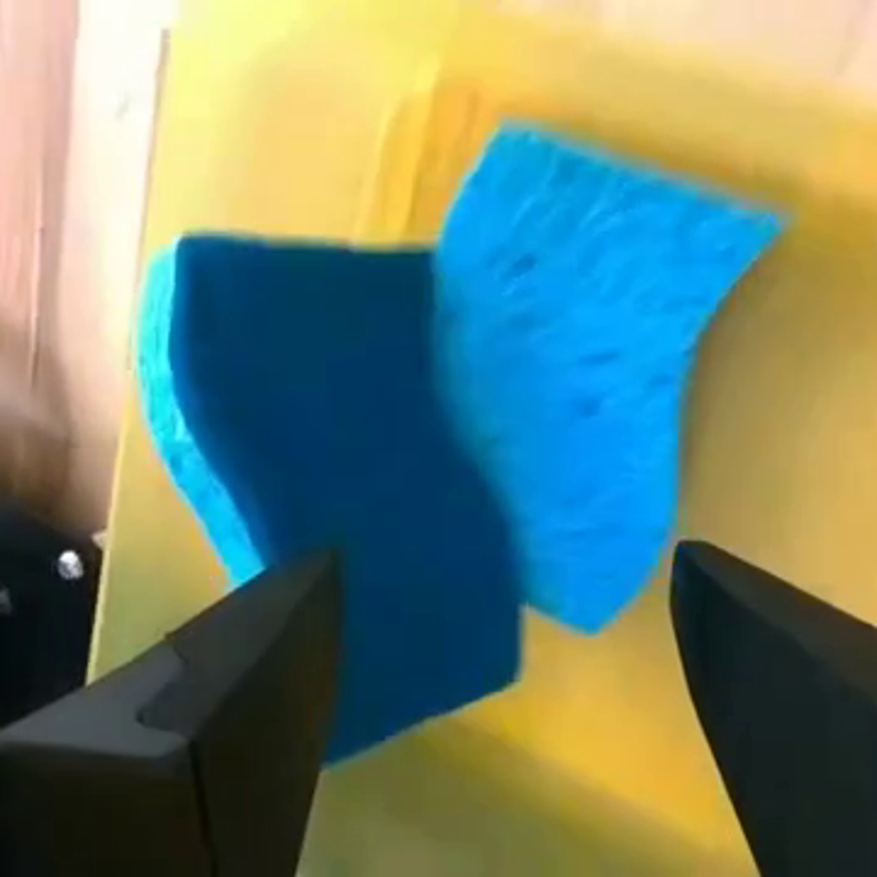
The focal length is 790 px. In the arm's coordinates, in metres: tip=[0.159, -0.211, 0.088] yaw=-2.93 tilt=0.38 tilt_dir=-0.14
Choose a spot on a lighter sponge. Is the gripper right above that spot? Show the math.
Lighter sponge: at (602, 366)
Spot straight below the gripper: (598, 482)
Offset right in the picture ≈ 0.001 m
Offset up in the picture ≈ 0.024 m
Picture right, in the arm's axes = (cos(yaw), sin(yaw)) = (cos(-2.93), sin(-2.93)) = (-0.978, -0.210)
Picture up, in the arm's axes = (-sin(yaw), cos(yaw)) = (0.210, -0.978)
Move = offset right × picture right + offset up × picture up = 0.001 × (-0.978, -0.210) + 0.024 × (0.210, -0.978) = (0.004, -0.024) m
Goal = tip + move = (0.159, -0.211) + (0.004, -0.024) = (0.163, -0.235) m
Distance to move = √(0.004² + (-0.024)²) = 0.024 m
Lined up (within 0.02 m)? 0.024 ≥ 0.02, so no
